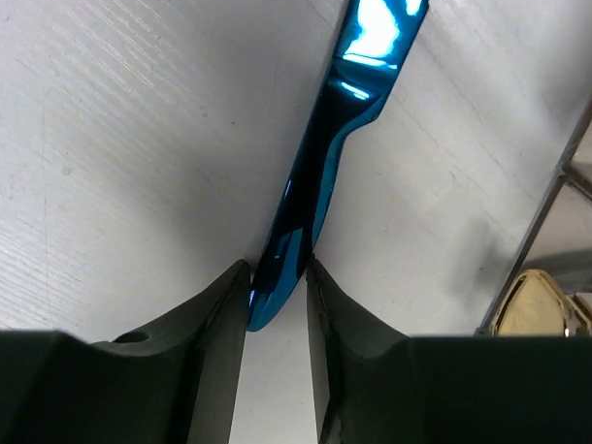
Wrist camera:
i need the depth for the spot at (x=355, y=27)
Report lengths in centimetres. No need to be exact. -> about 10 centimetres
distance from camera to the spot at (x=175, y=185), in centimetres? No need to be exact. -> about 13 centimetres
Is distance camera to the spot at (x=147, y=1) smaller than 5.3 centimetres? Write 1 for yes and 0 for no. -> 0
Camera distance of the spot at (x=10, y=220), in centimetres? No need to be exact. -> about 14 centimetres
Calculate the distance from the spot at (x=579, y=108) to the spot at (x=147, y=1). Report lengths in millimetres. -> about 125 millimetres
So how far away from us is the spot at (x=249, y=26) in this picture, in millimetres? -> about 99 millimetres
